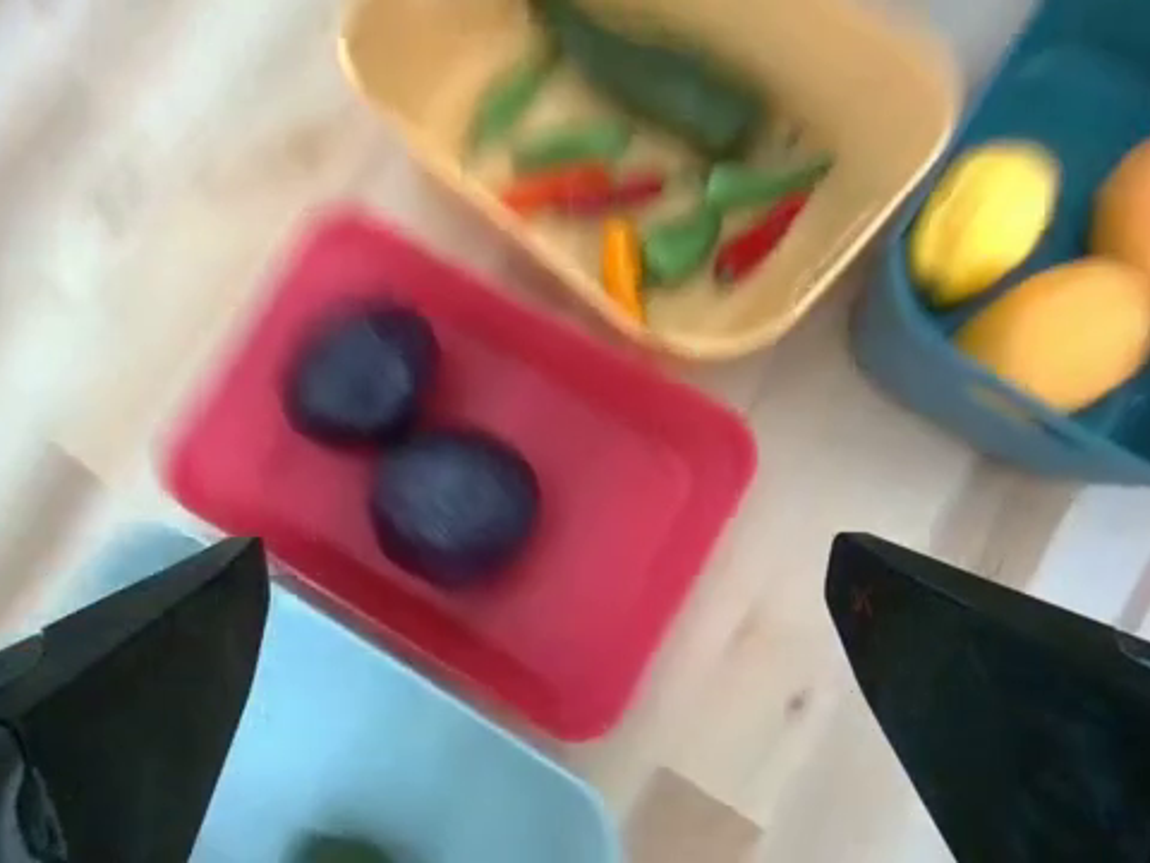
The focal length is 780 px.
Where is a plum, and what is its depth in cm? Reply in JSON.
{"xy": [456, 483], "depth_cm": 28.9}
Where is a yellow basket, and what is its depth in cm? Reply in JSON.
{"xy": [856, 75], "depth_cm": 29.5}
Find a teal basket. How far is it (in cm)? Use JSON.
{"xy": [1117, 63], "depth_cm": 33.4}
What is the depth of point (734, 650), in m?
0.317
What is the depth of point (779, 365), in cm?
33.5
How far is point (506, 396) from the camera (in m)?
0.337
